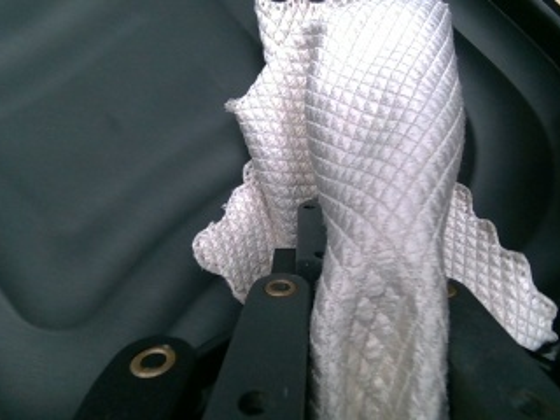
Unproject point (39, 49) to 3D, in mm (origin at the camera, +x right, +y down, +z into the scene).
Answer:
(-126, -84, 208)

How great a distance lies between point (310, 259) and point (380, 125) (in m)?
0.035

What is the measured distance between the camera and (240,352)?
62 mm

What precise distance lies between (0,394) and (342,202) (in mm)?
176

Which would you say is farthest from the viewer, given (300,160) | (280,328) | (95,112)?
(95,112)

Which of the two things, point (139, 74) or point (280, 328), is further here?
point (139, 74)

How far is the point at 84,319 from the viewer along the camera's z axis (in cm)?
17.6

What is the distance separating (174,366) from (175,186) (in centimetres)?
14.0

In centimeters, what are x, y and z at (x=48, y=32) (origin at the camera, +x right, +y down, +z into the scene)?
(-12.3, -9.4, 20.9)

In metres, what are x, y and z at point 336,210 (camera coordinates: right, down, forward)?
(0.012, 0.000, 0.079)

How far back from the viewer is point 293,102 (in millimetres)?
144

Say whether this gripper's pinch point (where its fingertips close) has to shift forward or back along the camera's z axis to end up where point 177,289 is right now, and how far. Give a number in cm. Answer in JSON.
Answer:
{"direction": "forward", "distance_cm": 6.6}

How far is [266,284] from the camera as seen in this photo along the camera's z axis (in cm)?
8.1

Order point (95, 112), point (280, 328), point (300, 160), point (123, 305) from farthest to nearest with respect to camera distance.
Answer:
1. point (95, 112)
2. point (123, 305)
3. point (300, 160)
4. point (280, 328)

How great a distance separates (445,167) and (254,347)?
51 millimetres

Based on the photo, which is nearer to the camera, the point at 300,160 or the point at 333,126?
the point at 333,126

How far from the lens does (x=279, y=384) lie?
5.5cm

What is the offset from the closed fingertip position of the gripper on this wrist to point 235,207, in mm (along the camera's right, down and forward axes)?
(-35, -9, 44)

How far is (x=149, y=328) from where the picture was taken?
0.572 ft

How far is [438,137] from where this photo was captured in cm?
7.7

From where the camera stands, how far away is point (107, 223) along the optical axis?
18.6 cm

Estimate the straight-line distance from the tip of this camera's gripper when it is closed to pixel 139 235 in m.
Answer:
0.111

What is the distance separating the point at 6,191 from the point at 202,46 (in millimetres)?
123

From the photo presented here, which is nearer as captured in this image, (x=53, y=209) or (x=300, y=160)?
(x=300, y=160)

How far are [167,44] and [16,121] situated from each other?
85 mm

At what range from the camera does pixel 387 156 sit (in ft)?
0.252

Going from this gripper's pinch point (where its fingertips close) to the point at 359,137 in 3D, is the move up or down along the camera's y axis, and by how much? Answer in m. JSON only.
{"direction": "up", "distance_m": 0.023}
